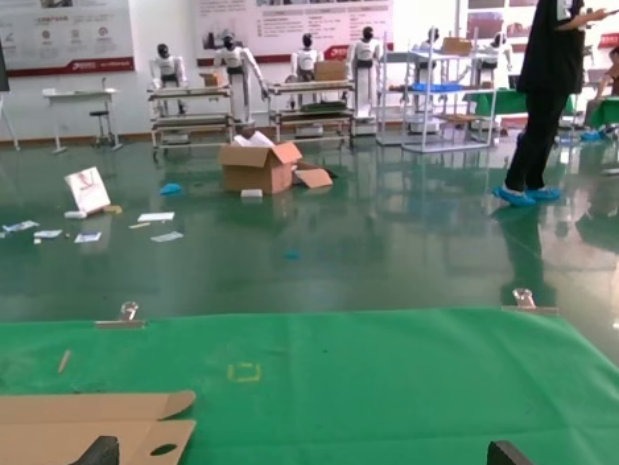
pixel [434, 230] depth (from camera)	3.63 m
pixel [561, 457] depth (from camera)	0.49 m
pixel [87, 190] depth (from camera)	3.89 m
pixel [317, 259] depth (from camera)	3.17 m
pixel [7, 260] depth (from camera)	3.13 m
